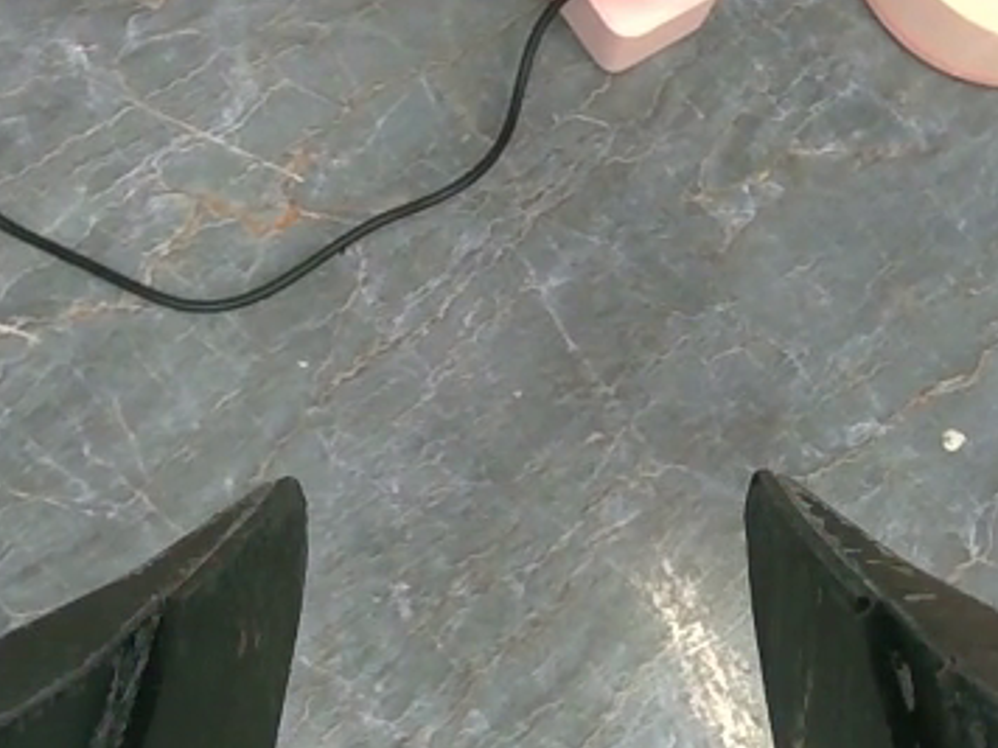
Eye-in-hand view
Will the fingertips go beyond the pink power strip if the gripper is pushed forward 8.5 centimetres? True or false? false
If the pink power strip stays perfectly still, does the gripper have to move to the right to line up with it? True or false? true
